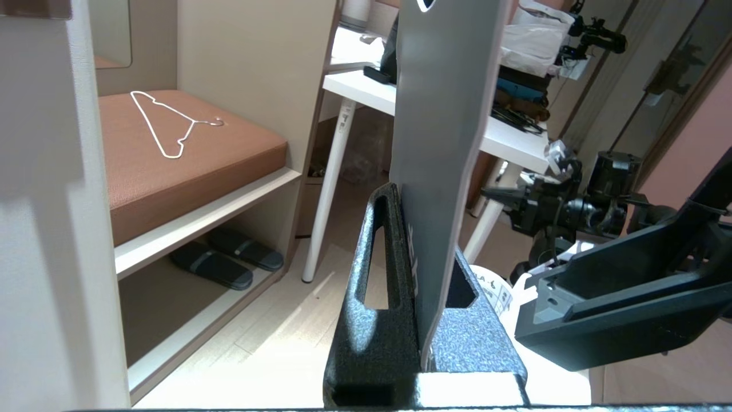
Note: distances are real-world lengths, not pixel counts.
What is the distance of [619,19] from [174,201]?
12.992 feet

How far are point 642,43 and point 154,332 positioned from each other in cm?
404.1

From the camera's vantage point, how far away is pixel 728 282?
204 millimetres

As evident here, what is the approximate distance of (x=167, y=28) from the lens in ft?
3.441

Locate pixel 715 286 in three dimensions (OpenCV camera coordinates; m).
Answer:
(0.196, 0.041, 0.206)

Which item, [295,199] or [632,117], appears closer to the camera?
[295,199]

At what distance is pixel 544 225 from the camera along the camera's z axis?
1.810 feet

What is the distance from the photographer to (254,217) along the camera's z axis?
4.107 ft

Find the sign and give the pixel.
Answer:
[446, 114]

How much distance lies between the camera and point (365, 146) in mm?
1951

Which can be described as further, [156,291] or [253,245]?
[253,245]

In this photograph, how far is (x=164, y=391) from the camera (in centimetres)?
89.3

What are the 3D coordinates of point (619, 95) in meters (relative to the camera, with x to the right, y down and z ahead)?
(2.217, -1.019, 3.197)

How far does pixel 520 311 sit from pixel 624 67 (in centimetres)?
389.1

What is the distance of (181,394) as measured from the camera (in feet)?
2.951

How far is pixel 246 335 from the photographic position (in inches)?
43.03

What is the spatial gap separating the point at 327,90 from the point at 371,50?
35.4cm

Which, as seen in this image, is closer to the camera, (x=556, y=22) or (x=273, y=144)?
(x=273, y=144)
